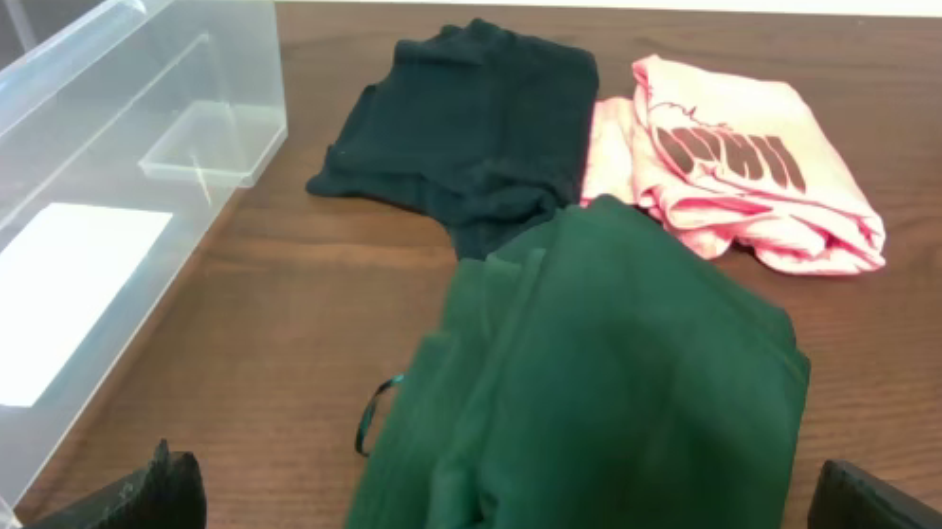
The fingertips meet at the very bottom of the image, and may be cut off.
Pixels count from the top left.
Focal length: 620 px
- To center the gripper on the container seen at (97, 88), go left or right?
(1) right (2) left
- 2
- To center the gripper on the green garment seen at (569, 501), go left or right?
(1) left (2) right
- 2
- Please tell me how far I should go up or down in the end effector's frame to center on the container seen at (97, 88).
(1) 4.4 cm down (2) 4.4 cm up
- 2
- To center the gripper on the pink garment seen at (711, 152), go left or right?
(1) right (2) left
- 1
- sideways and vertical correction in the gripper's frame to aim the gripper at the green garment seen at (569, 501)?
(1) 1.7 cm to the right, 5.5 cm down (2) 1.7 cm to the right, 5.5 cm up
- 1
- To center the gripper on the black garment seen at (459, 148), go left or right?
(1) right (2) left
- 2
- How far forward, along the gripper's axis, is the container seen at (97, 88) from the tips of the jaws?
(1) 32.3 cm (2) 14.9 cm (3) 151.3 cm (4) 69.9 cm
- 2
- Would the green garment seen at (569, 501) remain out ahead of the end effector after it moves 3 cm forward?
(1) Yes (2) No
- 1
